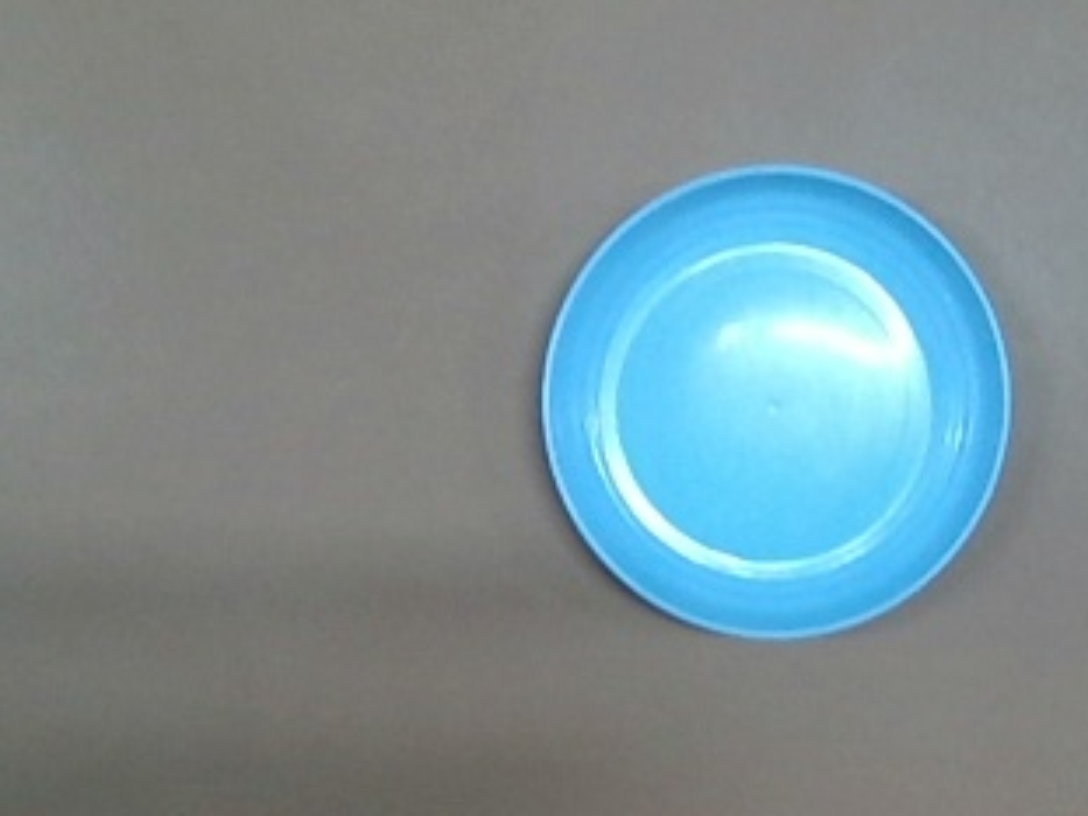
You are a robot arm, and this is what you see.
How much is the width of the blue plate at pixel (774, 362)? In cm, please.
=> 19.9 centimeters
